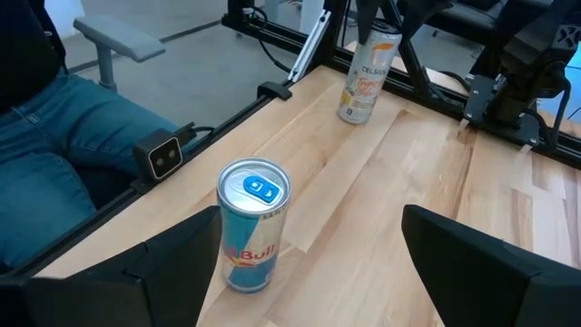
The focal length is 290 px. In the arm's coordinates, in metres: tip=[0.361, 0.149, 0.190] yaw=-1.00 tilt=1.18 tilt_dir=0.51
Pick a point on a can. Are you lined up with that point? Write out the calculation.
Can: pixel (252, 181)
Going straight down, the gripper lands: below the picture
Offset right in the picture ≈ -0.027 m
Offset up in the picture ≈ 0.079 m
Picture right, in the arm's axes = (cos(yaw), sin(yaw)) = (cos(-1.00), sin(-1.00)) = (0.540, -0.841)
Picture up, in the arm's axes = (-sin(yaw), cos(yaw)) = (0.841, 0.540)
Move = offset right × picture right + offset up × picture up = -0.027 × (0.540, -0.841) + 0.079 × (0.841, 0.540) = (0.052, 0.065) m
New position = tip + move = (0.361, 0.149) + (0.052, 0.065) = (0.413, 0.214) m
Distance to move = √(0.052² + 0.065²) = 0.083 m
Lined up (within 0.02 m)? 0.083 ≥ 0.02, so no
